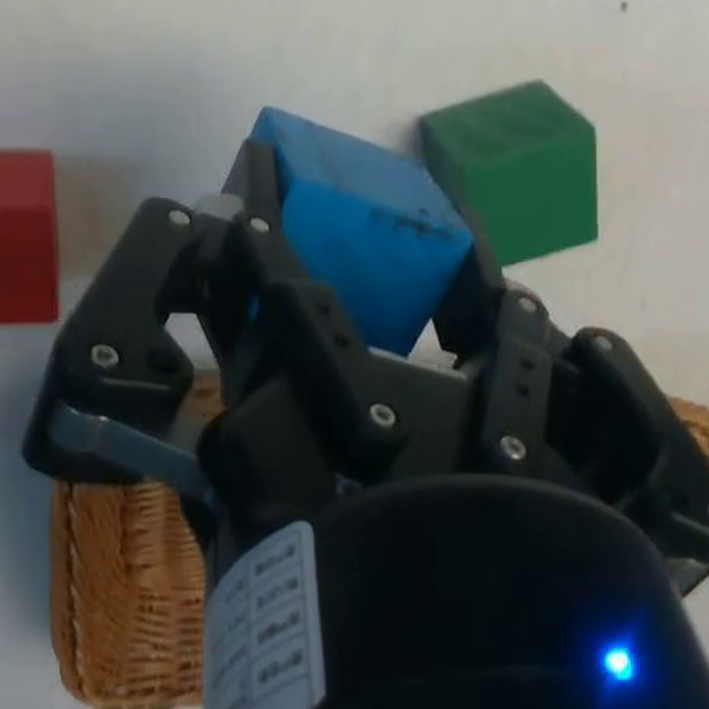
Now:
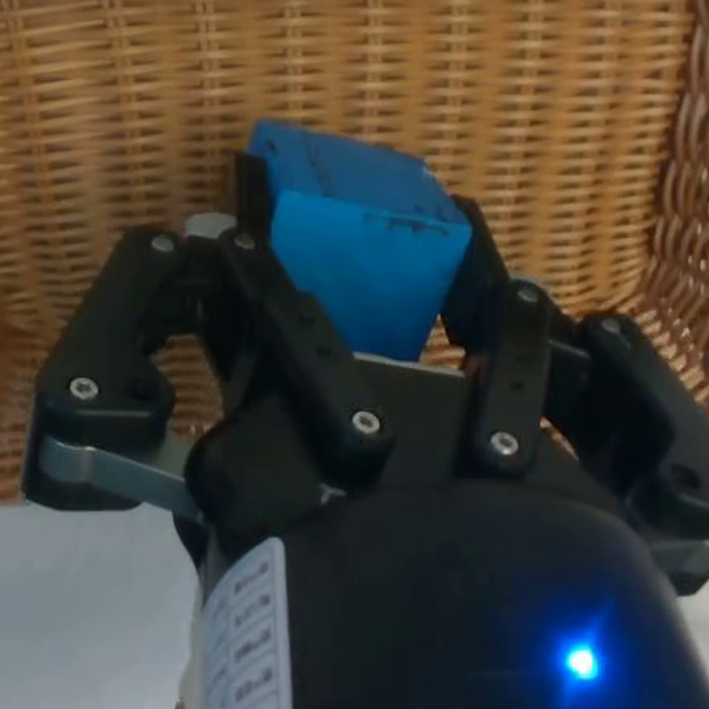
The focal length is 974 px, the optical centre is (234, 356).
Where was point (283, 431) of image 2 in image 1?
moved
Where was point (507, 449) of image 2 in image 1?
moved
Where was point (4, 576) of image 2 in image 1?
out of view
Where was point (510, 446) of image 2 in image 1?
moved
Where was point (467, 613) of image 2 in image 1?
on the gripper
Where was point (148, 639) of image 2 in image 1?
out of view
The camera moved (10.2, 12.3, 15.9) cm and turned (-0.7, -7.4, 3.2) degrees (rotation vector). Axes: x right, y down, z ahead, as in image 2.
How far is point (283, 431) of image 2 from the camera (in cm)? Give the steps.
In image 1: it moved, so can't triangulate
Depth by eye ≈ 14.4 cm
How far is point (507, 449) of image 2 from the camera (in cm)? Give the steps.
In image 1: it moved, so can't triangulate
Depth by eye ≈ 13.8 cm
